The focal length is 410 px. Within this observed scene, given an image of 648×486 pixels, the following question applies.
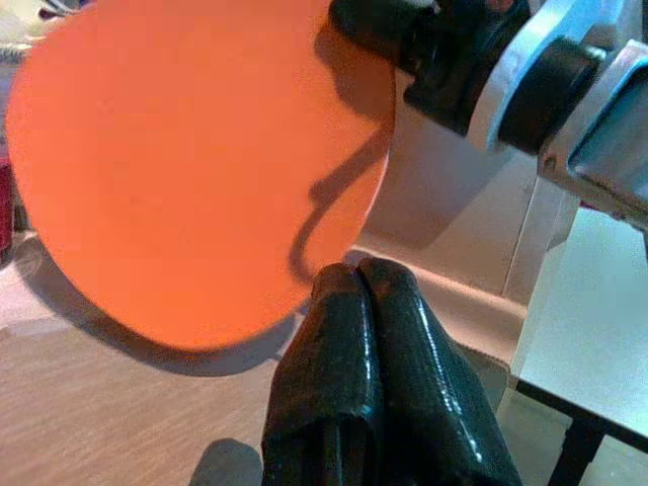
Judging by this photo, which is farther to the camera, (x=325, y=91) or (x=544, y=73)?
(x=325, y=91)

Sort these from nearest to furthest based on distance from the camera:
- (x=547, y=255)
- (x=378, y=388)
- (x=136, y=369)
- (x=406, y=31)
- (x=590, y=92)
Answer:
1. (x=378, y=388)
2. (x=590, y=92)
3. (x=406, y=31)
4. (x=136, y=369)
5. (x=547, y=255)

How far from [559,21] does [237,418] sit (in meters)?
0.212

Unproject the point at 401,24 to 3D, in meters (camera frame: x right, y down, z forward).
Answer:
(0.032, -0.093, 0.175)

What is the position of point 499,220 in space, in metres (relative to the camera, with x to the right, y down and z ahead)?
(0.123, -0.016, 0.294)

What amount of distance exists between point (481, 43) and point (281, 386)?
0.148 meters

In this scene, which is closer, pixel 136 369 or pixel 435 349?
pixel 435 349

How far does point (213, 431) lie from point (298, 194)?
0.115 m

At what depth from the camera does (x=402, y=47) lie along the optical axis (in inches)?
7.02

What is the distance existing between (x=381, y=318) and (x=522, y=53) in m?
0.127

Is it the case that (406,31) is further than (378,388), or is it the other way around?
(406,31)

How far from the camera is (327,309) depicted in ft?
0.238

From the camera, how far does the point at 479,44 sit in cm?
15.5

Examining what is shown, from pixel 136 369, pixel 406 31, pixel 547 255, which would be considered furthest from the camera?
pixel 547 255

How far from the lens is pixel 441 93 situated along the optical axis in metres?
0.171

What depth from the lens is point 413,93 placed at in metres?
0.180

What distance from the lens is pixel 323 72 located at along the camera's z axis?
7.63 inches

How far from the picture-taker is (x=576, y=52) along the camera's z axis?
14.9 centimetres

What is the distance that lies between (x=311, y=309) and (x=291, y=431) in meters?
0.025

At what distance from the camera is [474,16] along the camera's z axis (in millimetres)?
156

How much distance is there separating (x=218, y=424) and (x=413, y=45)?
0.628ft

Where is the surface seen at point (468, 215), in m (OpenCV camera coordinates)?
(0.105, -0.021, 0.306)

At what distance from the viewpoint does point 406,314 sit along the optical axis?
0.228 feet
